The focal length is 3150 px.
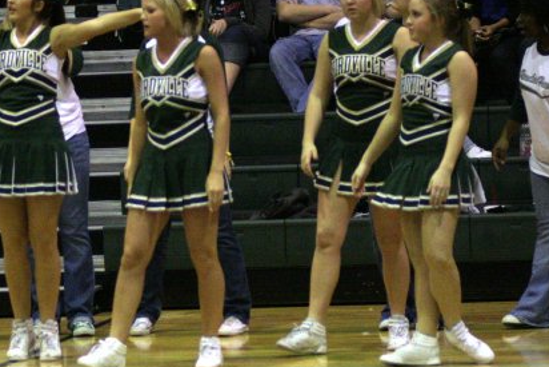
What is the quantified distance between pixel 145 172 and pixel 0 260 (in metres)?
5.34

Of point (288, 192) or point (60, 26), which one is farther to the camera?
point (288, 192)

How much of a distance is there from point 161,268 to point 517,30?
3.85m

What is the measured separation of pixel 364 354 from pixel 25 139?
5.07 ft

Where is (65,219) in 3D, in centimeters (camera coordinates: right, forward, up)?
(-92, 1385, -16)

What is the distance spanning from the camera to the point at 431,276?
1129 cm

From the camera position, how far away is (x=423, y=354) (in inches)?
446

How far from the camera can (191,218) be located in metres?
11.4

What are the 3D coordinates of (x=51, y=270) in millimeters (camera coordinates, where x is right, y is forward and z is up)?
(-851, 11995, -331)

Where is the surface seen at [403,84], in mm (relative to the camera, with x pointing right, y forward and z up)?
(468, 11493, 359)

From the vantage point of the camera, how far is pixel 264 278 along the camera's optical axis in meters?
16.1

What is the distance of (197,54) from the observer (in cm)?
1139

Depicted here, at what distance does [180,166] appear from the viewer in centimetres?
1135

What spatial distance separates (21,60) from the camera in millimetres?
11968

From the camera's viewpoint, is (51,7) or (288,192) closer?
(51,7)

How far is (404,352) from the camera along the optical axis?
1136cm

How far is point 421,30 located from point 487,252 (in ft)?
15.2

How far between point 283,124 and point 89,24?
557 centimetres

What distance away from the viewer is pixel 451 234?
1114 centimetres

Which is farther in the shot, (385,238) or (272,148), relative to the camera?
(272,148)

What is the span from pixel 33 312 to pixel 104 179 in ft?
10.3
